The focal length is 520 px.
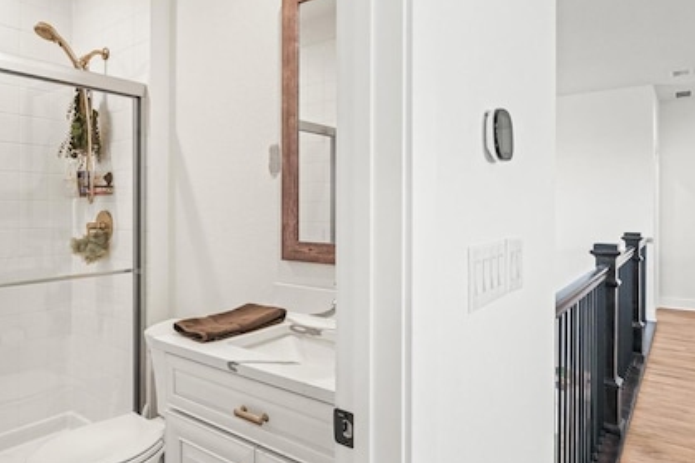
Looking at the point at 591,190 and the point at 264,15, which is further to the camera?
the point at 591,190

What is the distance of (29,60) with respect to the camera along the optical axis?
1.94m

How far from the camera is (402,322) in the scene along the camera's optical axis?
73 cm

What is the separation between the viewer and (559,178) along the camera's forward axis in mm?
6337

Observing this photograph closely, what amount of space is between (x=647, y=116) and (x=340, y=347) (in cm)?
593

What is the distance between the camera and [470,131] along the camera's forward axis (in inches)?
36.1

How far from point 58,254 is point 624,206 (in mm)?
5528

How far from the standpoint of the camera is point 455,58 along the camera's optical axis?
852 mm

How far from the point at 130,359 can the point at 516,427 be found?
6.01 ft

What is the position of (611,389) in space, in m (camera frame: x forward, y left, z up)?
(2.98, -1.39, -0.83)

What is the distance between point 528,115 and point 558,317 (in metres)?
0.78

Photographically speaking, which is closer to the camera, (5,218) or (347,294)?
(347,294)

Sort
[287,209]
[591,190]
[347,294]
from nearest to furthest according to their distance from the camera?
[347,294] → [287,209] → [591,190]

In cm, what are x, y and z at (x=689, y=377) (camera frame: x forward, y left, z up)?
(406, -243, -103)

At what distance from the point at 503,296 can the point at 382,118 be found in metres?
0.53

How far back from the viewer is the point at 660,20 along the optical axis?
369cm

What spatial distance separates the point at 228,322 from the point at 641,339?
397 cm

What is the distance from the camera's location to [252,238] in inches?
82.2

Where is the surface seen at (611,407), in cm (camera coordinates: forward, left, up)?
(299, -139, -93)

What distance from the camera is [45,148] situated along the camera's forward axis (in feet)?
7.87

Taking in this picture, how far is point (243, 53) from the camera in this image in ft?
6.82

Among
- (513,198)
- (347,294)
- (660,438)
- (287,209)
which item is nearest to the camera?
(347,294)
